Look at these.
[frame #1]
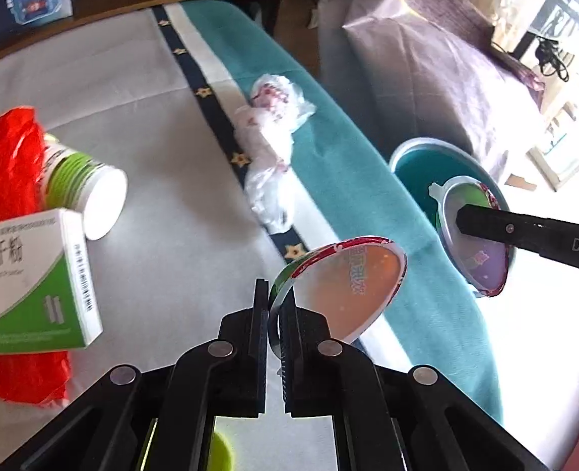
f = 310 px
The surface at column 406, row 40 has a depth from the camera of 45 centimetres.
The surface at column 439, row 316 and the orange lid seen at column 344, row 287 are 14 centimetres apart.
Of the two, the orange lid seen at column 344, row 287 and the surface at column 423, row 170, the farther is the surface at column 423, row 170.
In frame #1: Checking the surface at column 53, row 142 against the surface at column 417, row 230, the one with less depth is the surface at column 53, row 142.
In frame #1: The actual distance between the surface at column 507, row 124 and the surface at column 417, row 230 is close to 40 centimetres.
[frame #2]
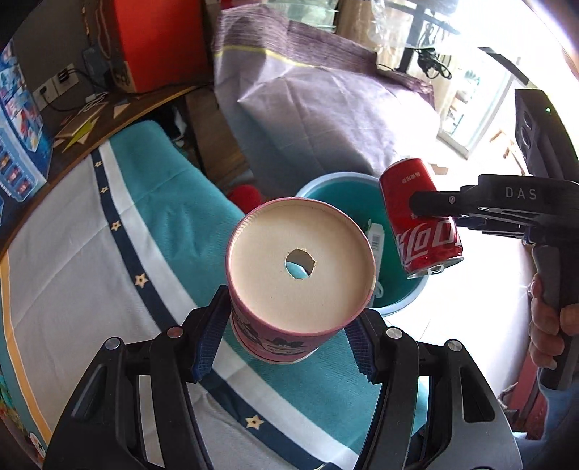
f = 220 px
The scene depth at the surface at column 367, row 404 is 15 centimetres.
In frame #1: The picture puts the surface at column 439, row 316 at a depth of 23 centimetres.
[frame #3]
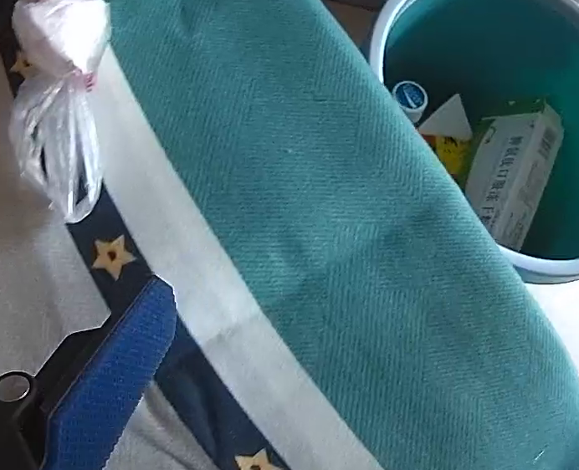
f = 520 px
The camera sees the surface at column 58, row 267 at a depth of 17 centimetres.
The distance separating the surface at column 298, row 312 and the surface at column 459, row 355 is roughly 7 centimetres.
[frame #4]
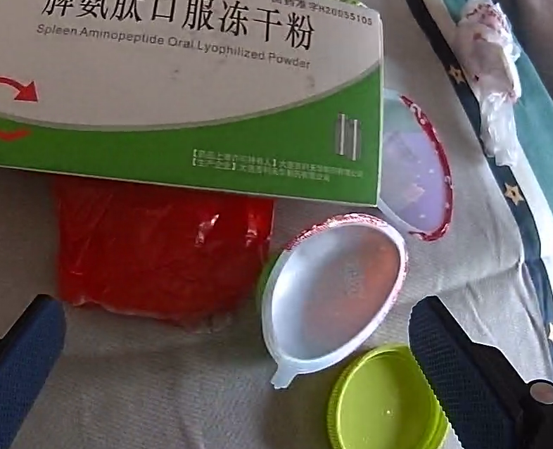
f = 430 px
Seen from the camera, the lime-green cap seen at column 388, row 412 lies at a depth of 16 centimetres.
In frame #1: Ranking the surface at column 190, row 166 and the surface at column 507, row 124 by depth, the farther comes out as the surface at column 507, row 124.
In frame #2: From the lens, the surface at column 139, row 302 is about 19 centimetres away.
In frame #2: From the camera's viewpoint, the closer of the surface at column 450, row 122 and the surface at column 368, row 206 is the surface at column 368, row 206.
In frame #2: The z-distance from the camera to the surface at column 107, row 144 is 31 centimetres.
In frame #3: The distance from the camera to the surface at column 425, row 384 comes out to 19 centimetres.
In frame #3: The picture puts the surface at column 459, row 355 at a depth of 19 centimetres.
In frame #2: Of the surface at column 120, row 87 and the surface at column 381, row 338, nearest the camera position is the surface at column 381, row 338.
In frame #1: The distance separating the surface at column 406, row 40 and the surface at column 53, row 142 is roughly 55 centimetres.
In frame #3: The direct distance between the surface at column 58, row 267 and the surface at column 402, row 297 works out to 13 centimetres.
